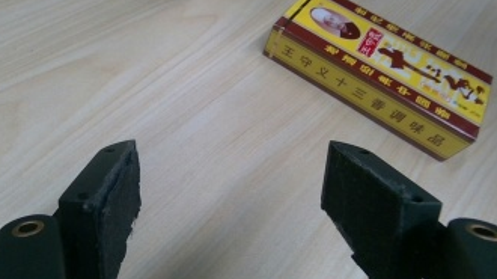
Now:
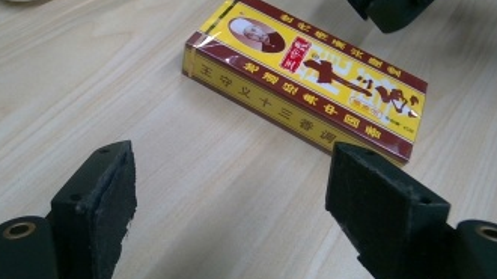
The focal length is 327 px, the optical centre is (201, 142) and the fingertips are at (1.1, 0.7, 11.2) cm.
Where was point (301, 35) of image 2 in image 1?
[375, 26]
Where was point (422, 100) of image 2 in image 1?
[487, 90]
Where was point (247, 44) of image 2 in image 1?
[327, 30]
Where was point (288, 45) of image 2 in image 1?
[363, 34]
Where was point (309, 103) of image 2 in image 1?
[384, 84]
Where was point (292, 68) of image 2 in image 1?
[368, 53]
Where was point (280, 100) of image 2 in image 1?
[357, 80]
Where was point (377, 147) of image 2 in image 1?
[445, 125]
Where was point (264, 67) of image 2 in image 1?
[342, 50]
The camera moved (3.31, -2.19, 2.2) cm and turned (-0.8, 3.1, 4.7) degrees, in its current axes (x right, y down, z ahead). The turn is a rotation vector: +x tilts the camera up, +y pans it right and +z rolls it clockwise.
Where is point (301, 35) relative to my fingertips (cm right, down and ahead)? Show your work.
Match in image 1: (375, 26)
Lens distortion: small
Corrected for the turn = (375, 26) rotated by (0.8, -3.1, -4.7) degrees = (344, 11)
Parallax in x = 344 - 301 = 43 px
Pixels from centre = 344 - 201 = 143 px
Depth = (focal length · move right - pixels from centre · move ahead) / parallax = (327 · 3.31 - 143 · 2.2) / 43 = (1082.37 - 314.6) / 43 = 767.77 / 43 = 17.9 cm
Right of the camera = (x - centre x) · depth / focal length = (301 - 201) · 17.9 / 327 = 5.5 cm
Down from the camera = (y - centre y) · depth / focal length = (35 - 142) · 17.9 / 327 = -5.9 cm
From the fingertips = (right, down, depth) - fingertips = (5.5, -5.9, 17.9) - (1.1, 0.7, 11.2) = (4.4, -6.6, 6.7) cm
Between the fingers? no
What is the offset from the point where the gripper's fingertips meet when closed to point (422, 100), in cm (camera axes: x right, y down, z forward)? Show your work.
Match in image 1: (487, 90)
Lens distortion: small
Corrected for the turn = (487, 90) rotated by (0.8, -3.1, -4.7) degrees = (453, 66)
Parallax in y = 66 - 100 = -34 px
Pixels from centre = 66 - 142 = -76 px
Depth = (focal length · move down - pixels from centre · move ahead) / parallax = (327 · (-2.19) - (-76) · 2.2) / (-34) = (-716.13 - (-167.2)) / (-34) = -548.93 / (-34) = 16.1 cm
Right of the camera = (x - centre x) · depth / focal length = (422 - 201) · 16.1 / 327 = 10.9 cm
Down from the camera = (y - centre y) · depth / focal length = (100 - 142) · 16.1 / 327 = -2.1 cm
From the fingertips = (right, down, depth) - fingertips = (10.9, -2.1, 16.1) - (1.1, 0.7, 11.2) = (9.8, -2.8, 4.9) cm
Between the fingers? no
